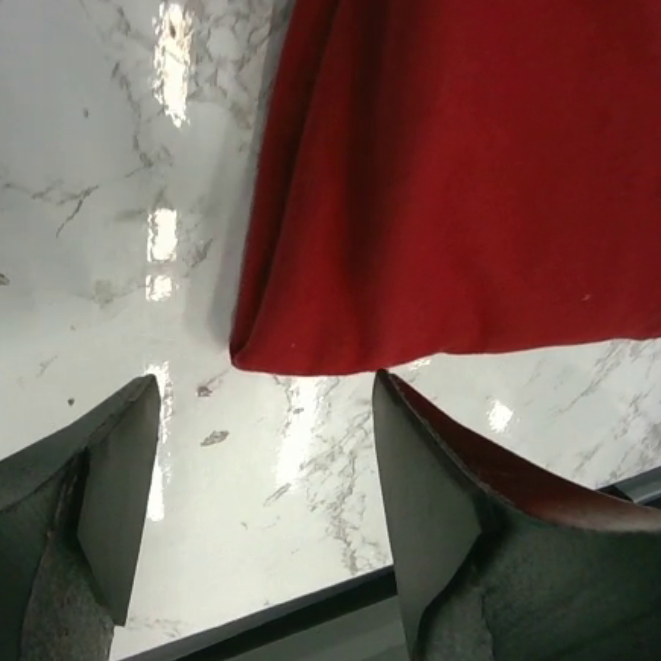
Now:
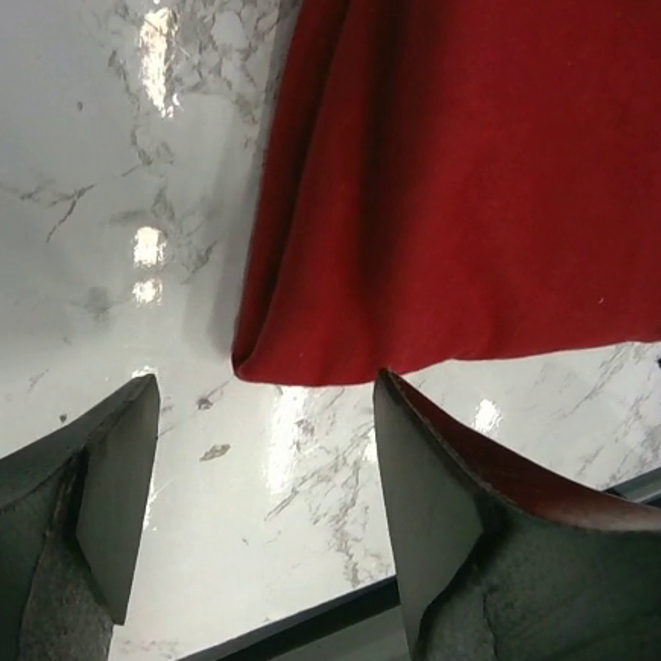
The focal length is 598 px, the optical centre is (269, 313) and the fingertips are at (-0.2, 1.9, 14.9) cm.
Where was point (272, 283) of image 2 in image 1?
[265, 277]
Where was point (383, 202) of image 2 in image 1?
[368, 203]
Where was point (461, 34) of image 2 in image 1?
[436, 46]
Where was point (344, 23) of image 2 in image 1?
[330, 36]
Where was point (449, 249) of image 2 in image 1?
[432, 247]
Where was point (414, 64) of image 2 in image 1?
[394, 74]
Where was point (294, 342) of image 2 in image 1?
[286, 334]
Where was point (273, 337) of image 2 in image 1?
[267, 328]
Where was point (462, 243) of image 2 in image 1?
[445, 242]
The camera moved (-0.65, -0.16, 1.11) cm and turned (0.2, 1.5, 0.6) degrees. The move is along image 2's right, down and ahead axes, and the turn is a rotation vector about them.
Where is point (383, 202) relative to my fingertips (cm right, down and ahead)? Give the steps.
Match in image 1: (368, 203)
Lens distortion: small
Without the rotation = (368, 203) rotated by (-0.2, -1.5, -0.6) degrees = (351, 205)
Disparity in x = 351 - 383 = -32 px
Pixels from centre = 351 - 269 = 82 px
Depth = (focal length × move right - pixels from centre × move ahead) / disparity = (598 × (-0.65) - 82 × 1.11) / (-32) = (-388.7 - 91.02) / (-32) = -479.72 / (-32) = 15.0 cm
Right of the camera = (x - centre x) × depth / focal length = (383 - 269) × 15.0 / 598 = 2.9 cm
Down from the camera = (y - centre y) × depth / focal length = (202 - 313) × 15.0 / 598 = -2.8 cm
Offset = (right, down, depth) - fingertips = (2.9, -2.8, 15.0) - (-0.2, 1.9, 14.9) = (3.1, -4.7, 0.1) cm
If I closed now, would that point be between the fingertips? no
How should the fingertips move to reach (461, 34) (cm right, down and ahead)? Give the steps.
Match in image 1: (436, 46)
Lens distortion: small
Without the rotation = (436, 46) rotated by (-0.2, -1.5, -0.6) degrees = (416, 49)
Disparity in x = 416 - 461 = -45 px
Pixels from centre = 416 - 269 = 147 px
Depth = (focal length × move right - pixels from centre × move ahead) / disparity = (598 × (-0.65) - 147 × 1.11) / (-45) = (-388.7 - 163.17) / (-45) = -551.87 / (-45) = 12.3 cm
Right of the camera = (x - centre x) × depth / focal length = (461 - 269) × 12.3 / 598 = 3.9 cm
Down from the camera = (y - centre y) × depth / focal length = (34 - 313) × 12.3 / 598 = -5.7 cm
Offset = (right, down, depth) - fingertips = (3.9, -5.7, 12.3) - (-0.2, 1.9, 14.9) = (4.1, -7.6, -2.6) cm
If I closed now, would that point be between the fingertips? no
